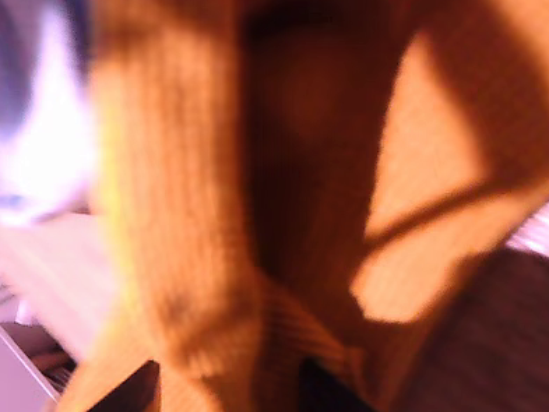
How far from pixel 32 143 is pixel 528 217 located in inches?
5.24

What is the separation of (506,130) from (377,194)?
1.04 inches

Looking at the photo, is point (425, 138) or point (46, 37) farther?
point (46, 37)

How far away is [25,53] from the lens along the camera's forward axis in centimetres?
17.8

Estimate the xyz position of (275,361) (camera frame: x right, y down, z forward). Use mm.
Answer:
(0, 31, 127)

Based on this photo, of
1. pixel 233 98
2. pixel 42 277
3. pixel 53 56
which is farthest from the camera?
pixel 42 277

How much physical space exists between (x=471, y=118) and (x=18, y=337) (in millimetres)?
1299

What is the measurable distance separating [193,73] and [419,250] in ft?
0.182

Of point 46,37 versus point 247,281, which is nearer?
point 247,281

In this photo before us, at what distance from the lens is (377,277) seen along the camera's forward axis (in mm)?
132

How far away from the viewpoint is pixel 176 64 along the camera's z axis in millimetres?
113

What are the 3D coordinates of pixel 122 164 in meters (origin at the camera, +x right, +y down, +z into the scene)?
(-0.028, -0.008, 0.115)

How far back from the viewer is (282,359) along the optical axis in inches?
5.00

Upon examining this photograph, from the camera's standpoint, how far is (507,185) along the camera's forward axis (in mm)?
117

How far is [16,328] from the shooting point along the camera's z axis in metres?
1.263

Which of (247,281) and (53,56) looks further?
(53,56)

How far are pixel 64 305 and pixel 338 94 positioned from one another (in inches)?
4.93

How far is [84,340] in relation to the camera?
20.0cm

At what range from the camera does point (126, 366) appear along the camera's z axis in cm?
14.0

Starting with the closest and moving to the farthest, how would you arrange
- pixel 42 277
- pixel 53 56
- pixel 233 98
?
1. pixel 233 98
2. pixel 53 56
3. pixel 42 277

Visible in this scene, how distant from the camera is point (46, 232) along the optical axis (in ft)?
0.682

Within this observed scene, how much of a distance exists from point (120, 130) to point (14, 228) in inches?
4.95

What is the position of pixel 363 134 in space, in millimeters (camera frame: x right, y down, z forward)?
(18, -14, 130)
